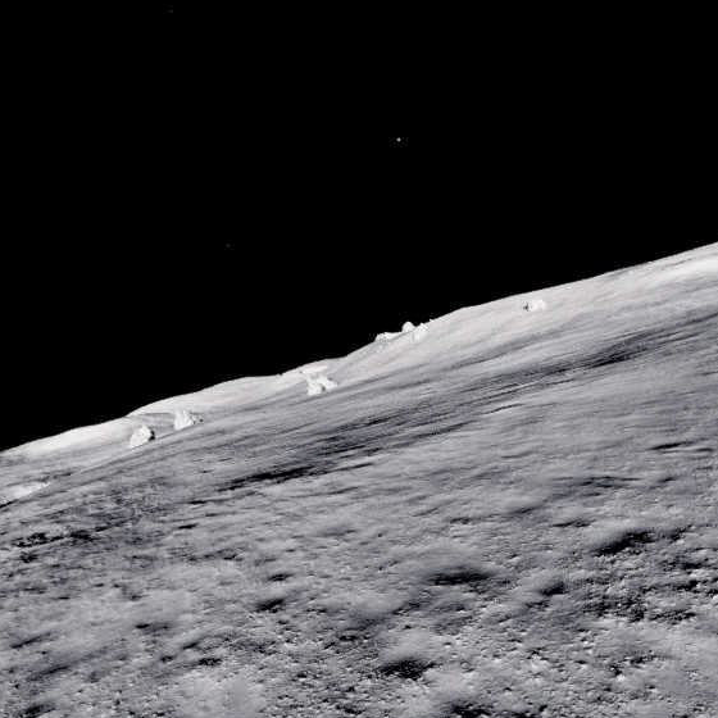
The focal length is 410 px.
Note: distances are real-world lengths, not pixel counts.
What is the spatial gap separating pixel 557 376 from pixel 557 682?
2260 cm

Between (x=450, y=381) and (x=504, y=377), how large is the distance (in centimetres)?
784

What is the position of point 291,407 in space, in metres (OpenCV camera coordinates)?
(-10.41, 7.58, 62.44)

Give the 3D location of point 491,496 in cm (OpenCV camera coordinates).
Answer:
(306, 323, 956)

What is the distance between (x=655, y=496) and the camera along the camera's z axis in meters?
7.56

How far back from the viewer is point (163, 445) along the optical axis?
55688 millimetres

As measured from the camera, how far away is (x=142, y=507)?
64.6ft

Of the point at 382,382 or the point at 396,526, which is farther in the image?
the point at 382,382

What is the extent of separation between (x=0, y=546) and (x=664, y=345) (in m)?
36.9

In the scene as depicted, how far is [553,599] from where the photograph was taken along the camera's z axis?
5.57 metres

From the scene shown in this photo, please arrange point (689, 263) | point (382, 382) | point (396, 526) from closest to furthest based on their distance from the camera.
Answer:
point (396, 526) → point (382, 382) → point (689, 263)

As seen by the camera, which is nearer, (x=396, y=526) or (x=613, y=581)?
(x=613, y=581)

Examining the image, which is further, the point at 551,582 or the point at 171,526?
the point at 171,526

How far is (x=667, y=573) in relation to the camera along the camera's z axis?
549 cm

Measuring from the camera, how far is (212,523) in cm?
1361

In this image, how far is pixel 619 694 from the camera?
3994 millimetres

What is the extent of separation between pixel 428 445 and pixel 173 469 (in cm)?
2278

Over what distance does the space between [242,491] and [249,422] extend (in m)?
40.5

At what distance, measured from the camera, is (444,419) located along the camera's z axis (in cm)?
2079

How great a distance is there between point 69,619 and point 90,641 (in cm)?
183

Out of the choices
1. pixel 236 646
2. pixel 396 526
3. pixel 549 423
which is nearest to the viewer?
pixel 236 646

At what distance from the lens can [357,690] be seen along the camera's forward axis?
487 cm

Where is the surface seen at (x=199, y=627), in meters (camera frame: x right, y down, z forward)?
(-2.88, 4.86, 7.24)
